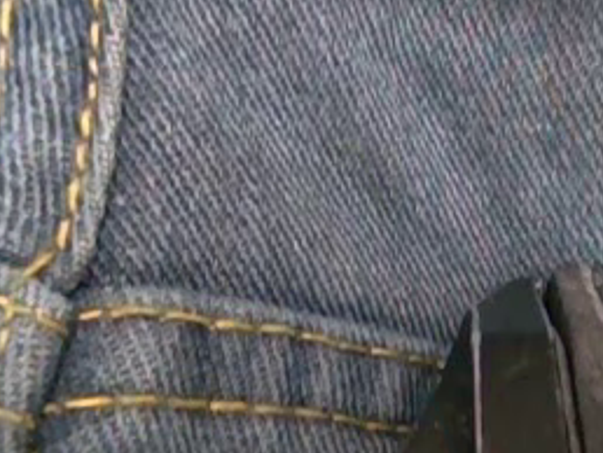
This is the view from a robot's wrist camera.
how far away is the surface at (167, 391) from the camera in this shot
92 millimeters from the camera.
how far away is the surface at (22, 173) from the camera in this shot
97 millimeters from the camera.
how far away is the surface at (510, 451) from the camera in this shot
62 millimeters from the camera.
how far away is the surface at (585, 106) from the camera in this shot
97 millimeters from the camera.
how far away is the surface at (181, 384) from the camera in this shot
93 millimeters from the camera.
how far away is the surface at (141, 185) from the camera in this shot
98 millimeters from the camera.
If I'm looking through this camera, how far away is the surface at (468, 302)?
Approximately 94 millimeters.
